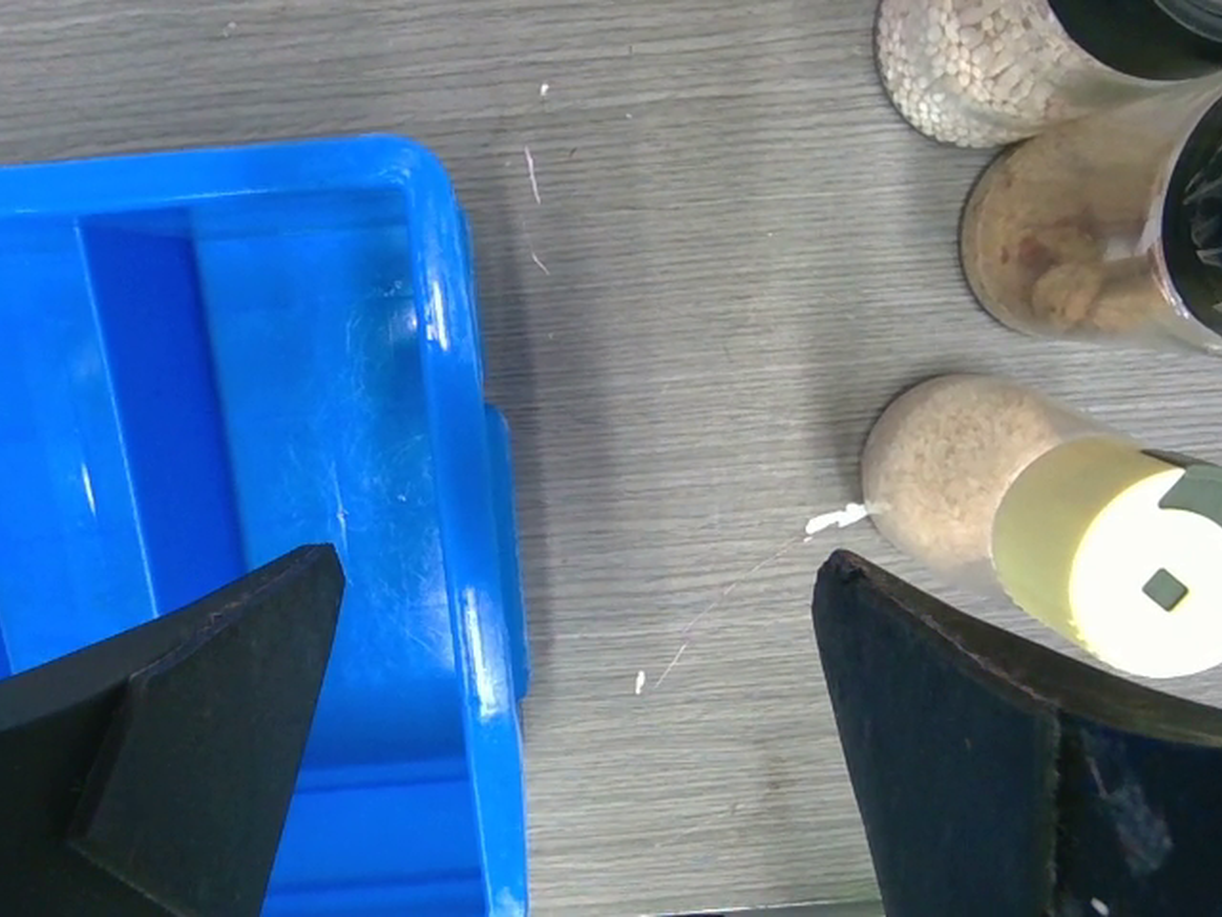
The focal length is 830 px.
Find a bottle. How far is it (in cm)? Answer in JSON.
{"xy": [1093, 526], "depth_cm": 16.7}
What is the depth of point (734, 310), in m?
0.262
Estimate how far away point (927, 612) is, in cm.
11.0
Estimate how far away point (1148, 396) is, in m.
0.271
